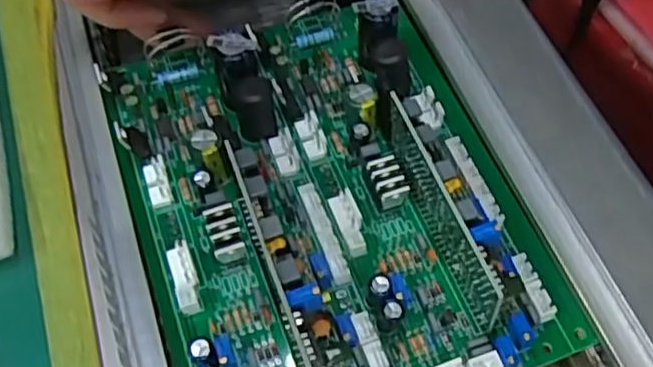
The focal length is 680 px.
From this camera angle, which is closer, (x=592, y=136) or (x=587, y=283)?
(x=587, y=283)

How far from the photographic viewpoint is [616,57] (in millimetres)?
703

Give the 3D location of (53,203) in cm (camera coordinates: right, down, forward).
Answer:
(-9.3, 0.7, 24.0)

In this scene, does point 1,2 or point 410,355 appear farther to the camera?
point 1,2

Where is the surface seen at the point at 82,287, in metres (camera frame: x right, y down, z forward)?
(-0.077, 0.033, 0.221)

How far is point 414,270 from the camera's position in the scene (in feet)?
0.78

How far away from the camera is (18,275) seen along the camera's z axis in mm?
229

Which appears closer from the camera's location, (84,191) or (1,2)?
(84,191)

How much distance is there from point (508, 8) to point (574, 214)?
0.339 ft

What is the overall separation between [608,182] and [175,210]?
0.16m

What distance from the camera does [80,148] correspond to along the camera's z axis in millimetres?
267

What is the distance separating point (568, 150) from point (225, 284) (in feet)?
0.45

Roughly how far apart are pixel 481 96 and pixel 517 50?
0.03 meters

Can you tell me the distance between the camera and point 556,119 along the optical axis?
26.1cm

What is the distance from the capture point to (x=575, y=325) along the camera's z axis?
22.6 centimetres

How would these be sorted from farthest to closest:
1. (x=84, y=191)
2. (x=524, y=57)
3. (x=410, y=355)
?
(x=524, y=57) → (x=84, y=191) → (x=410, y=355)

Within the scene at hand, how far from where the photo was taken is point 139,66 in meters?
0.29

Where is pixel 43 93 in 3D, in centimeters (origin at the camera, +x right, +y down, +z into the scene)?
(-10.6, -3.4, 26.7)

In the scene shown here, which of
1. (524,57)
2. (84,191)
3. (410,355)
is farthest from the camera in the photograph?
(524,57)

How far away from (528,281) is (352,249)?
6.3cm

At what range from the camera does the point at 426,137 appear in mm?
231

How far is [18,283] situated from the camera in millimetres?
228

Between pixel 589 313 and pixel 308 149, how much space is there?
0.12 metres
